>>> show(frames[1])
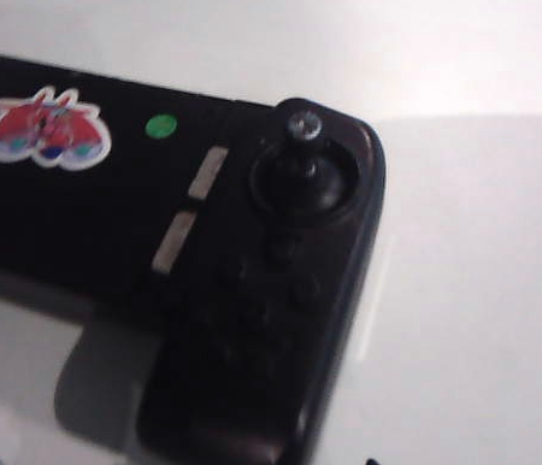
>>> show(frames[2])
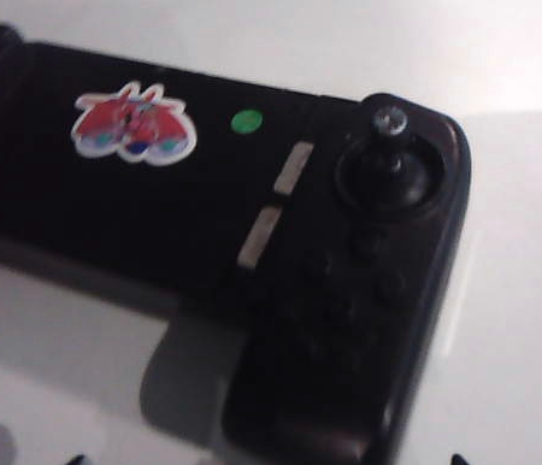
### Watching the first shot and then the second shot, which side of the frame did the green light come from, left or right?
left

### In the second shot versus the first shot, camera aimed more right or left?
left

